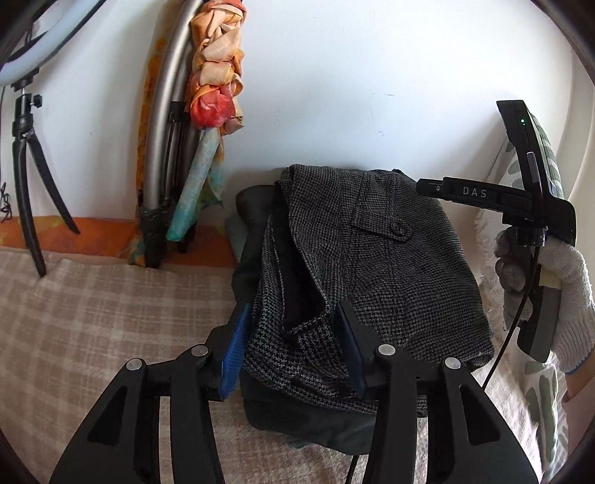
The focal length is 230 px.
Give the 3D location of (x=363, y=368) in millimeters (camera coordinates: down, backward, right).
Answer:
(41, -68, 24)

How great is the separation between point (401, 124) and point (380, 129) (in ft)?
0.120

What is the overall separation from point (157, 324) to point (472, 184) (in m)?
0.291

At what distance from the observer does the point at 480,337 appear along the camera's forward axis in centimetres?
12.4

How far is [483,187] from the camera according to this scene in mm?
127

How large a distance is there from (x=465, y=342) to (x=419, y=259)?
0.083 meters

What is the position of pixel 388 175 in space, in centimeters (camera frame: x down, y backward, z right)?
(-9.0, -25.8, 11.7)

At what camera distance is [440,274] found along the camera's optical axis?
0.539ft

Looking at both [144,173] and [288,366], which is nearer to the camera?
[288,366]

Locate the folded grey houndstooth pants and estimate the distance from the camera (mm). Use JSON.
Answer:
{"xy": [375, 268], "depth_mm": 168}

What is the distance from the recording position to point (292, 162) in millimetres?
272

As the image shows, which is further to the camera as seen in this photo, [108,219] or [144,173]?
[108,219]

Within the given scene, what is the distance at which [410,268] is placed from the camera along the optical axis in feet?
0.554

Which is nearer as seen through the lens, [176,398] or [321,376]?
[176,398]

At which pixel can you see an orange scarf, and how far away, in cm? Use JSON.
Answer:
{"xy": [211, 74], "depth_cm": 13.1}

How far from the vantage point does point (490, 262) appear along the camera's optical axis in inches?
12.31

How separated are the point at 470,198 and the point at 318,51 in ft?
0.710

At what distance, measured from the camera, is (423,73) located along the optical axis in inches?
8.19

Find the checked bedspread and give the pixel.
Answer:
(93, 316)

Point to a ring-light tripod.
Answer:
(20,167)

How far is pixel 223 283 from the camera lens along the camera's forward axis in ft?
0.754
